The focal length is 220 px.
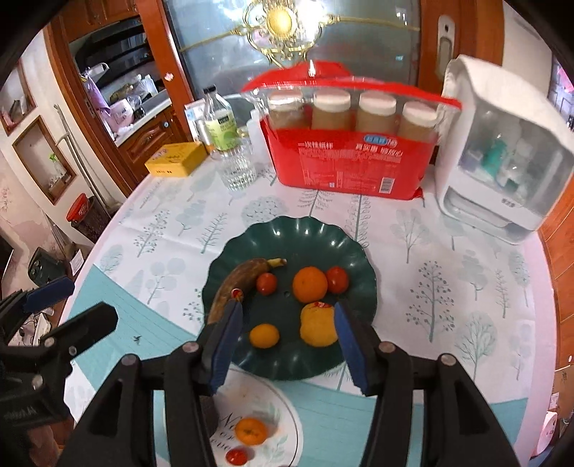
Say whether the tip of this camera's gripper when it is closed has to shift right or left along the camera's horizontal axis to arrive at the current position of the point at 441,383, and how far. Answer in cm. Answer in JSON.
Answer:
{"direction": "right", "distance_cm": 5.3}

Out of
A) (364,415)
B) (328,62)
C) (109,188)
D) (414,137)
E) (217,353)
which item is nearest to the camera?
(217,353)

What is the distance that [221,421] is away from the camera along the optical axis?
21.5cm

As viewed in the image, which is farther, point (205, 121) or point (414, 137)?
point (205, 121)

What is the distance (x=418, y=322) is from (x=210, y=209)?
1.395 ft

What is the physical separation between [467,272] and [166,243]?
1.851ft

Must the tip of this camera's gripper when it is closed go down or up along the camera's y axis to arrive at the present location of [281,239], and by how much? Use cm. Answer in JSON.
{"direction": "up", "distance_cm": 4.9}

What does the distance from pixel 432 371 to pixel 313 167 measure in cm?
35.2

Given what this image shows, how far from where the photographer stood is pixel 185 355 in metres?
0.07

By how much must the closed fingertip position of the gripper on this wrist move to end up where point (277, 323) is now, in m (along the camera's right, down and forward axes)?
(-0.016, 0.066, 0.153)

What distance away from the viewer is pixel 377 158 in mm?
305

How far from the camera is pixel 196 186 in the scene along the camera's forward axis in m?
0.48

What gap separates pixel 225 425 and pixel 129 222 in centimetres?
50.9

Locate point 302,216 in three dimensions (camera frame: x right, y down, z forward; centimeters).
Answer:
(2.6, -5.5, 38.7)

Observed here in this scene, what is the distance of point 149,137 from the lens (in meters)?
1.15

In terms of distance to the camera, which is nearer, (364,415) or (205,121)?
(364,415)

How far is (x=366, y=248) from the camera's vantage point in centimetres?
33.3

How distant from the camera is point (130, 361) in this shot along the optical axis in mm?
60

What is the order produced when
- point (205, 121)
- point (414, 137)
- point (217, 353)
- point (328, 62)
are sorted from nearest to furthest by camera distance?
point (217, 353) → point (328, 62) → point (414, 137) → point (205, 121)

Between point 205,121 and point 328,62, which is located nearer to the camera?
point 328,62

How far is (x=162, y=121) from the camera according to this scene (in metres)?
1.20

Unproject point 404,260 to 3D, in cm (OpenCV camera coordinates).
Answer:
(18.4, 2.1, 31.2)

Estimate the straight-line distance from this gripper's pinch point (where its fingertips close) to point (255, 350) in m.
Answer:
0.17

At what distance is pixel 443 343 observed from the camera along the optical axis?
0.755 ft

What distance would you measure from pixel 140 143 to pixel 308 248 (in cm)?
144.2

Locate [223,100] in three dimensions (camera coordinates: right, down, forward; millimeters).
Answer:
(-155, -354, 429)

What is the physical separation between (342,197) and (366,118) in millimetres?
168
